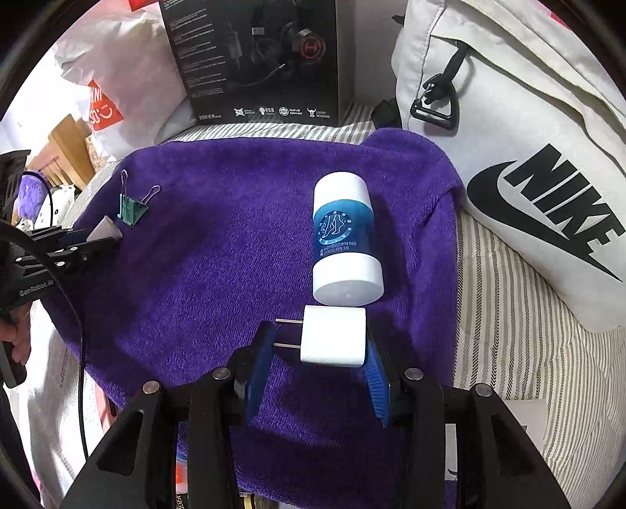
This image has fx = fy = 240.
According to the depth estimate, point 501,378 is 10.6 centimetres from the camera.
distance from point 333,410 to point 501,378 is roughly 10.7 centimetres
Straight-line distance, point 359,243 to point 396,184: 6.9 centimetres.
